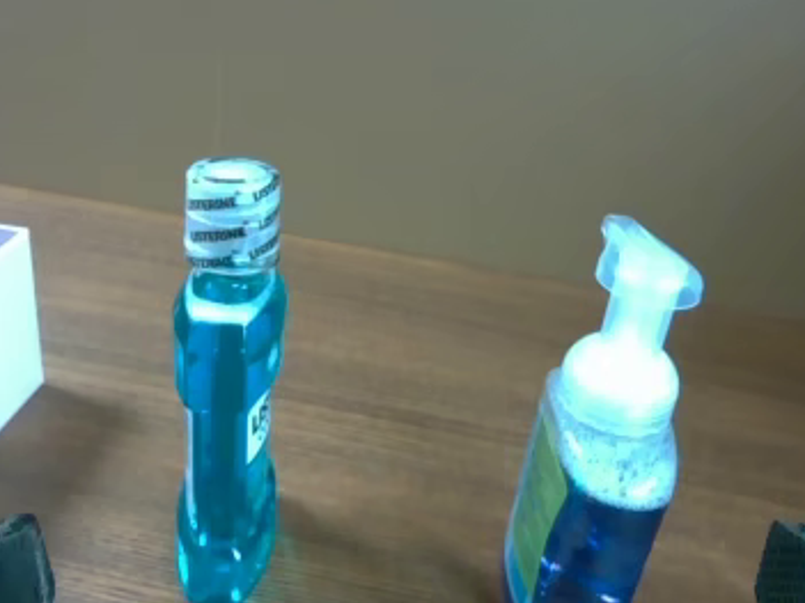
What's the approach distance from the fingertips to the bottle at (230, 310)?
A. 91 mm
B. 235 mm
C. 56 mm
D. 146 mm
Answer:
D.
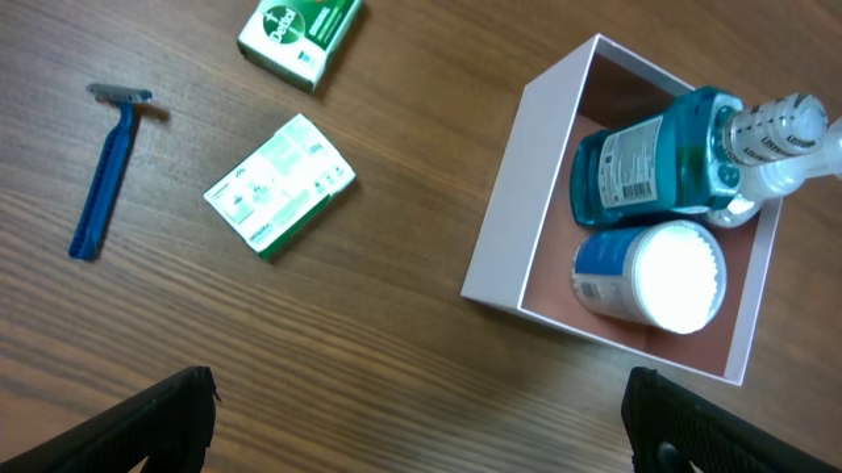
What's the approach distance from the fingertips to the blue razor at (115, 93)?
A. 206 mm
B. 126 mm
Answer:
A.
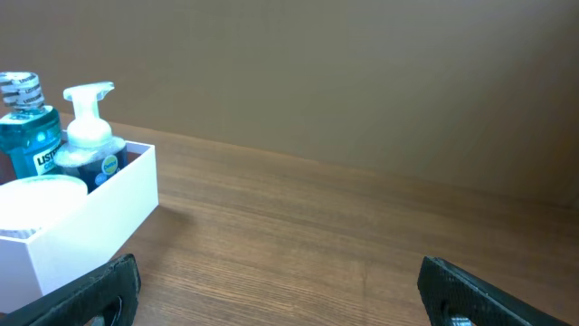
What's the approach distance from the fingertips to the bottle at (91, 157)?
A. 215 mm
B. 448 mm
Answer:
A.
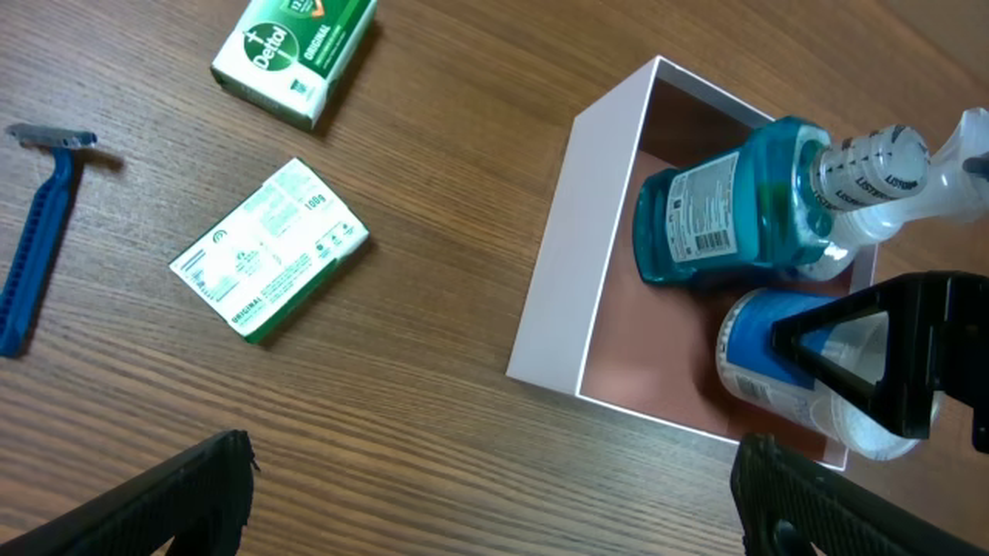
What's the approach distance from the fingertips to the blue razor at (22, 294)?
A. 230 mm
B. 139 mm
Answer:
B.
